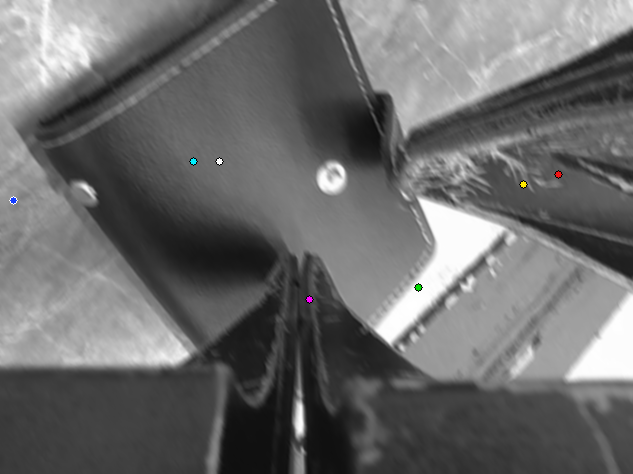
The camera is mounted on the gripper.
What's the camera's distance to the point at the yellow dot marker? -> 12.8 centimeters
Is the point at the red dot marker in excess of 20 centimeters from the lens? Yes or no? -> No
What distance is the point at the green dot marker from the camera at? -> 22.4 centimeters
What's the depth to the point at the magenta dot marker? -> 11.4 centimeters
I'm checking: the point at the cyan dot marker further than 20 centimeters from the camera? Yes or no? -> No
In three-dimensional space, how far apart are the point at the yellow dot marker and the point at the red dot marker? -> 0.8 centimeters
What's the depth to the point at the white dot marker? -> 13.3 centimeters
